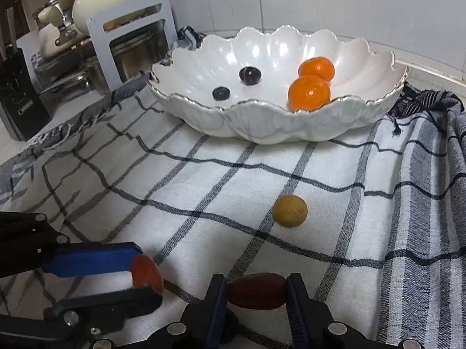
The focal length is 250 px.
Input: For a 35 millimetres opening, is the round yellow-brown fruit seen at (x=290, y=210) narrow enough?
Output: Yes
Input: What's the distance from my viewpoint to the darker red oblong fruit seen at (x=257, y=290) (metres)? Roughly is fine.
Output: 0.12 metres, roughly.
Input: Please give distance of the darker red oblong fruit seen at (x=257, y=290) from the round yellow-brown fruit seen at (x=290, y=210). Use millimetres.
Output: I get 65 millimetres.
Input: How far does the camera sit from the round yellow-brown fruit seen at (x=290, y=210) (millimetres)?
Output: Approximately 166 millimetres.
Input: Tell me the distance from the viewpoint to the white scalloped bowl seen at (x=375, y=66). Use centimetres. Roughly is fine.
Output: That's 25 centimetres.
